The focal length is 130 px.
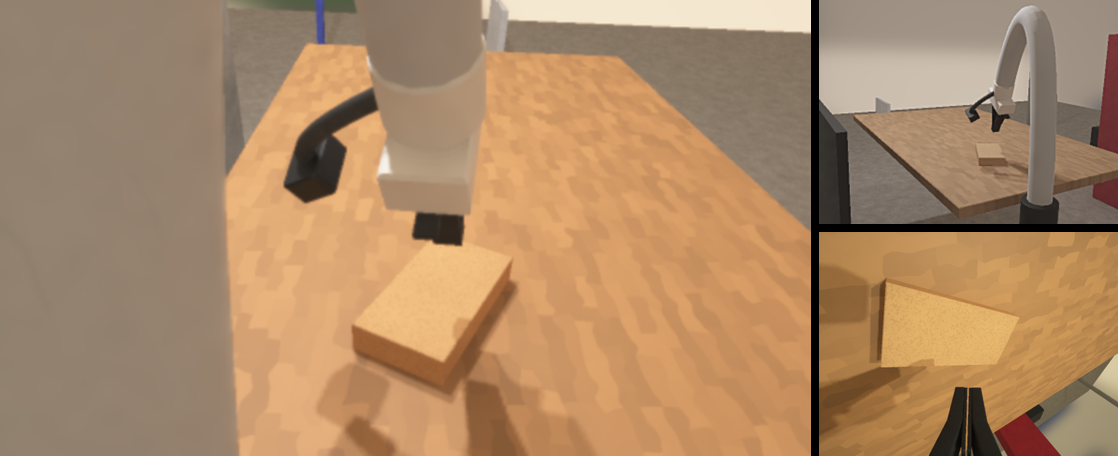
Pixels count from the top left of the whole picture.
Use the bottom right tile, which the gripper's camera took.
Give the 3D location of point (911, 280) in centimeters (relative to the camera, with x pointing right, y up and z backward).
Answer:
(-5.8, 6.4, -13.3)

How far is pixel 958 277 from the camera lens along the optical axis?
15.1 centimetres

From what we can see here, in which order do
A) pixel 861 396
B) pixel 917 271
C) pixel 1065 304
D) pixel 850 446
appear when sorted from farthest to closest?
pixel 1065 304, pixel 850 446, pixel 861 396, pixel 917 271

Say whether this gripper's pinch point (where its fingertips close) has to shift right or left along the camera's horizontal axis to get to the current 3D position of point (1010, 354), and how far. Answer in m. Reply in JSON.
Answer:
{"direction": "right", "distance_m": 0.088}

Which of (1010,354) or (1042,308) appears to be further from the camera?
(1010,354)

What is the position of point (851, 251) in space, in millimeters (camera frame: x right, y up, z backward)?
(-93, 74, -105)

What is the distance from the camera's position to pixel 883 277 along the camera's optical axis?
12.2 cm

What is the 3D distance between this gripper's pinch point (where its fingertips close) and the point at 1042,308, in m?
0.226

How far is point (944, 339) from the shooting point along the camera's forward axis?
0.499ft

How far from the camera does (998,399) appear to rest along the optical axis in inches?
13.97

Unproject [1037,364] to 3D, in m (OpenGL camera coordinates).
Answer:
(0.181, -0.055, -0.349)

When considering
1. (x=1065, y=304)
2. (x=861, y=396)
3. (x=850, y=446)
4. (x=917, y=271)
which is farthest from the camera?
(x=1065, y=304)

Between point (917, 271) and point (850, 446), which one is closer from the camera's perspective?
point (917, 271)

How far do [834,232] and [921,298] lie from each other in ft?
0.237

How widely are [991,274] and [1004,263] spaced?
21 mm

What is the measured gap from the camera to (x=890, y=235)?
0.362 ft

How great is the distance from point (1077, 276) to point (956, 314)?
251 millimetres

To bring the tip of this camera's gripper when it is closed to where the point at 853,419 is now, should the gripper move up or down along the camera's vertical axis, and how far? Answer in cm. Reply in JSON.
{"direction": "down", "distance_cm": 6.7}

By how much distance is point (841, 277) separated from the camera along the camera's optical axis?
110 mm

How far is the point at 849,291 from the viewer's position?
0.384 feet

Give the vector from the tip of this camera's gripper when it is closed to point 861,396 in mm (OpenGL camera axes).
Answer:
(-139, -28, -75)

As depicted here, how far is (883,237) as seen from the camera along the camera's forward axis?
0.358 ft

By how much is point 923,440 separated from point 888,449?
6.6 cm

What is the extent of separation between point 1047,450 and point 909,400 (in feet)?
4.585

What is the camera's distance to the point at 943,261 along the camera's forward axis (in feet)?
0.448

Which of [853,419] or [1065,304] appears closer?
[853,419]

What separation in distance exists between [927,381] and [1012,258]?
0.696 feet
